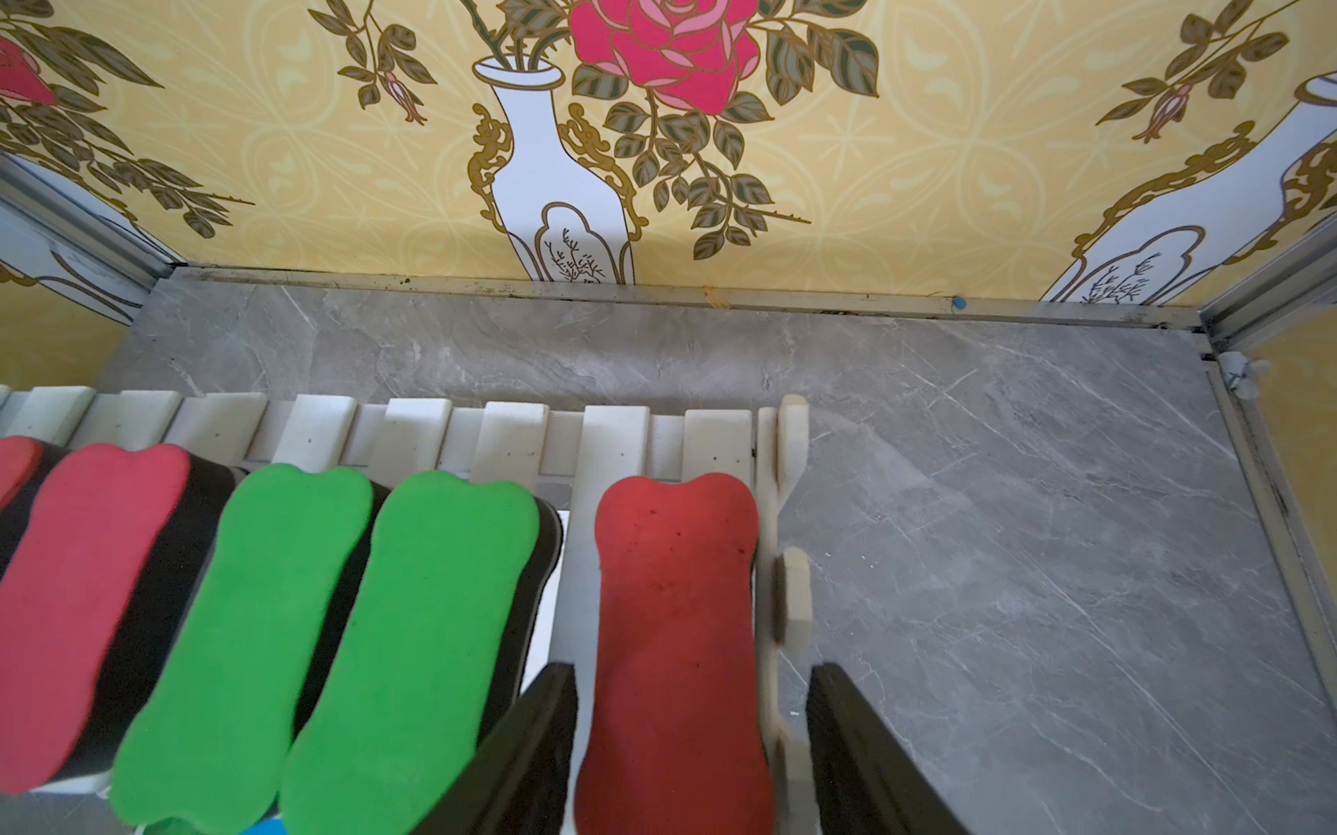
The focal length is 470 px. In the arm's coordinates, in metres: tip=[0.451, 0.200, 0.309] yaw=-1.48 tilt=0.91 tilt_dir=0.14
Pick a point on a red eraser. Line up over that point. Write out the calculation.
Red eraser: pixel (675, 615)
Going straight down, the gripper lands at: (684, 688)
Gap right in the picture ≈ -0.002 m
Gap up in the picture ≈ 0.012 m
Picture right, in the arm's axes = (cos(yaw), sin(yaw)) = (cos(-1.48), sin(-1.48)) = (0.091, -0.996)
Picture up, in the arm's axes = (-sin(yaw), cos(yaw)) = (0.996, 0.091)
Move = gap right · picture right + gap up · picture up = -0.002 · (0.091, -0.996) + 0.012 · (0.996, 0.091) = (0.012, 0.003) m
Goal = tip + move = (0.451, 0.200) + (0.012, 0.003) = (0.463, 0.203) m
Distance to move = √(0.012² + 0.003²) = 0.012 m
Lined up already (within 0.02 m)? 0.012 < 0.02, so yes
